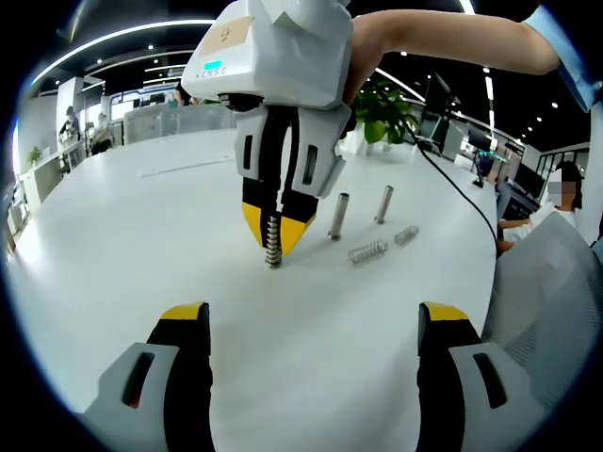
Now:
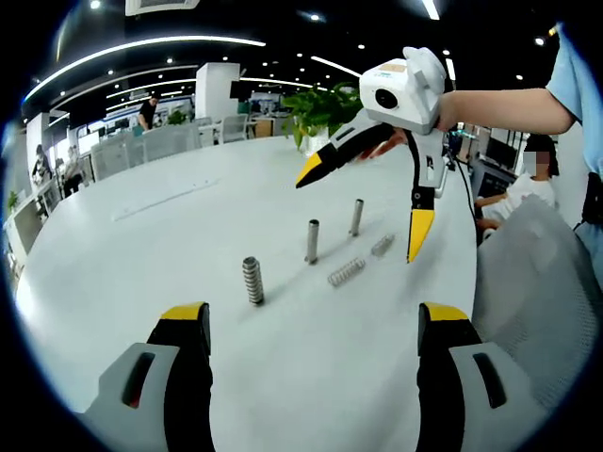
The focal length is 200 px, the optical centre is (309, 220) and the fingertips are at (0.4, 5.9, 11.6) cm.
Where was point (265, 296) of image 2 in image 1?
[282, 259]
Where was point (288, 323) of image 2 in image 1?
[302, 290]
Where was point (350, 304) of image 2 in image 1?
[368, 285]
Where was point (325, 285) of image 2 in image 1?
[345, 261]
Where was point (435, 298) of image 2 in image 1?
[442, 298]
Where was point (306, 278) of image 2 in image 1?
[327, 251]
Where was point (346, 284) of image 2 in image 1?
[365, 265]
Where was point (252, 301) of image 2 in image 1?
[269, 262]
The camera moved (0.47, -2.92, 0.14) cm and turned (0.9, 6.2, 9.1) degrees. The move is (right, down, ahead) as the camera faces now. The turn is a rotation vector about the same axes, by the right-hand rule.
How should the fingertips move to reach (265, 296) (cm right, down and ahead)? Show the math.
Match in image 1: (282, 259)
Lens distortion: too large to triangulate
Depth ≈ 19.6 cm
Right of the camera ≈ -4.6 cm
Down from the camera ≈ 8.0 cm
Offset = (right, down, depth) - fingertips = (-4.6, 8.0, 19.6) - (0.4, 5.9, 11.6) = (-5.0, 2.1, 8.0) cm
Between the fingers? no
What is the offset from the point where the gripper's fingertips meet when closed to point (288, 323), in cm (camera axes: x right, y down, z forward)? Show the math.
Match in image 1: (302, 290)
Lens distortion: too large to triangulate
Depth ≈ 17.0 cm
Right of the camera ≈ -1.9 cm
Down from the camera ≈ 9.8 cm
Offset = (right, down, depth) - fingertips = (-1.9, 9.8, 17.0) - (0.4, 5.9, 11.6) = (-2.3, 3.9, 5.4) cm
Between the fingers? no
